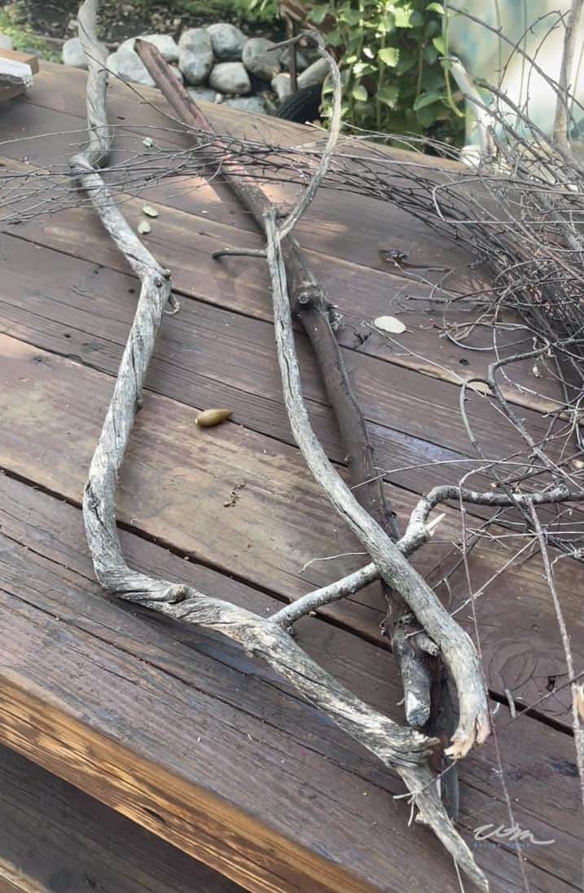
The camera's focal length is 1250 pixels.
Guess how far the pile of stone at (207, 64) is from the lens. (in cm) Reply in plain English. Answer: The range from the camera to the pile of stone at (207, 64) is 388.8 centimetres.
